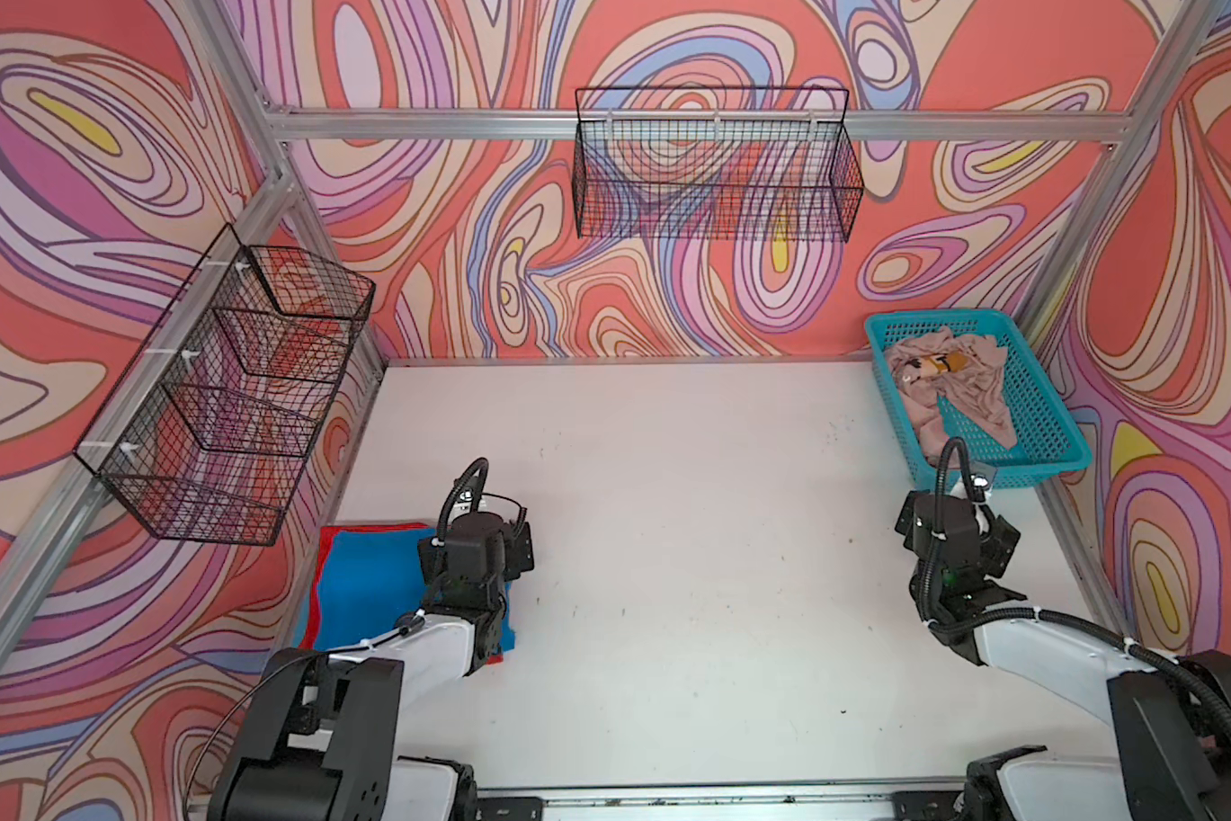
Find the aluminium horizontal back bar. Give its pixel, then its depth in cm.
(280, 118), 89.5 cm
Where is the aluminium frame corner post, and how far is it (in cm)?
(1125, 171), 97.3 cm
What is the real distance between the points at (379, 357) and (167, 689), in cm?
66.3
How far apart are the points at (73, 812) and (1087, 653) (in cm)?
91.1
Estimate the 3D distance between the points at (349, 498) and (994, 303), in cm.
116.8
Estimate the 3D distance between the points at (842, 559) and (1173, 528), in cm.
42.7
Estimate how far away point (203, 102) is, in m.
0.82
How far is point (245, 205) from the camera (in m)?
0.89
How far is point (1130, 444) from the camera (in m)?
0.95
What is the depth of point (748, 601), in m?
0.94
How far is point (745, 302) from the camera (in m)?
1.20
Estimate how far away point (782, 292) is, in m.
1.19
